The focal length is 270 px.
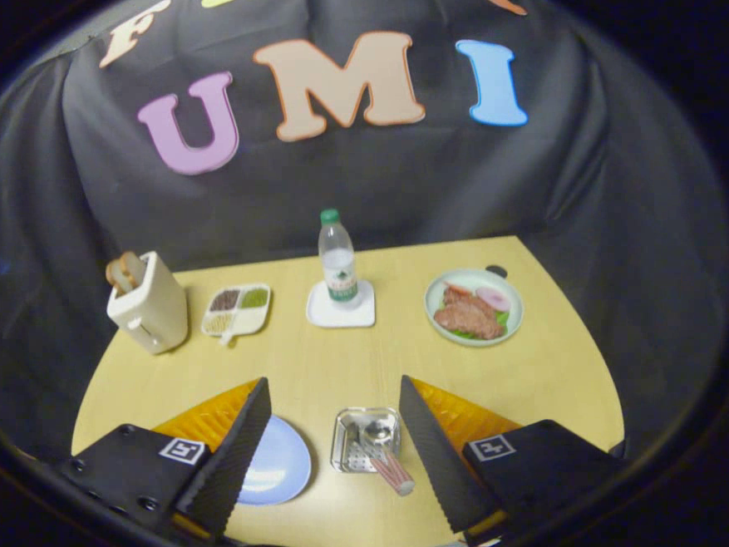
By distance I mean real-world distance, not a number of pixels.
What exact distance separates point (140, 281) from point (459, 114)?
87.2 centimetres

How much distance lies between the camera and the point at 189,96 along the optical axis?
0.43m

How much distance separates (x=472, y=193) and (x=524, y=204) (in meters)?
0.18

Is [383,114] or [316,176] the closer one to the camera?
[383,114]

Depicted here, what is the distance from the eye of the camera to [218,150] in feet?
1.84

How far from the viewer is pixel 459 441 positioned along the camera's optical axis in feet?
0.25

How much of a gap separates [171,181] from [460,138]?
796mm

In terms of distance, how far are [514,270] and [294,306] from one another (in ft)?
1.77

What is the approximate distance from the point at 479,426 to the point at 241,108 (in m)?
0.75

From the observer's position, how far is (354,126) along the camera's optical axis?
1.844 ft

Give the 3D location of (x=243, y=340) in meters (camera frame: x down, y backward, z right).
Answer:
(0.159, -0.509, -0.247)

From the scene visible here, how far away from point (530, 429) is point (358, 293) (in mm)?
500

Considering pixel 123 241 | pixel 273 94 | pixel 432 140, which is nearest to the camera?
pixel 273 94

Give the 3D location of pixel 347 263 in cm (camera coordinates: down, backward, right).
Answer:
(-1.9, -47.8, -2.9)

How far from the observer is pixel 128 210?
610 millimetres

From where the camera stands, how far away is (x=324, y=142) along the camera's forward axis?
585 mm

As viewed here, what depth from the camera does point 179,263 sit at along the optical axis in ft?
2.57

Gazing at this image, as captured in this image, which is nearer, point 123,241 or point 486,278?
point 486,278

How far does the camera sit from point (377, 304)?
568mm

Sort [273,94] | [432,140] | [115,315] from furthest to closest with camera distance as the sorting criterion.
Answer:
[432,140], [273,94], [115,315]

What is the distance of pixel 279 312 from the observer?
569 millimetres

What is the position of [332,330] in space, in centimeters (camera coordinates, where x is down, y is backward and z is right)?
(12.8, -52.1, -6.1)

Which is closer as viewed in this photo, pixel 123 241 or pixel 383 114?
pixel 383 114
